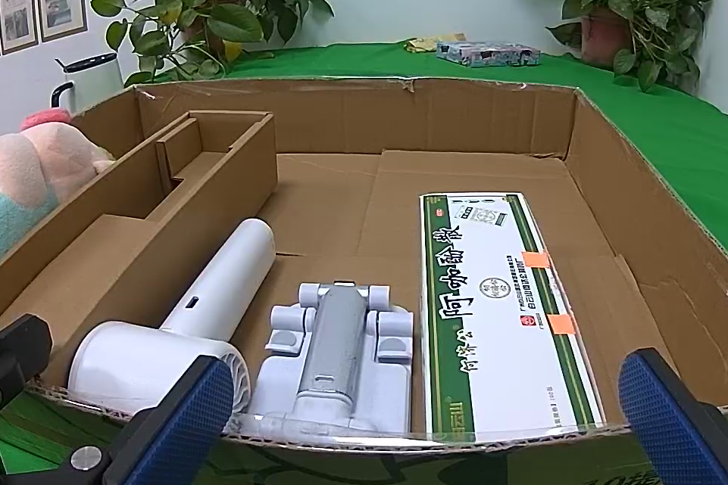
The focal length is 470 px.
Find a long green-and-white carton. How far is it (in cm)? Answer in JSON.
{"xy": [498, 309], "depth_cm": 18.9}
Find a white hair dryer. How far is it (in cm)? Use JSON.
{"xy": [211, 301], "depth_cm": 19.2}
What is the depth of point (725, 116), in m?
0.712
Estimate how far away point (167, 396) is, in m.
0.083
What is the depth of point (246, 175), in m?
0.295
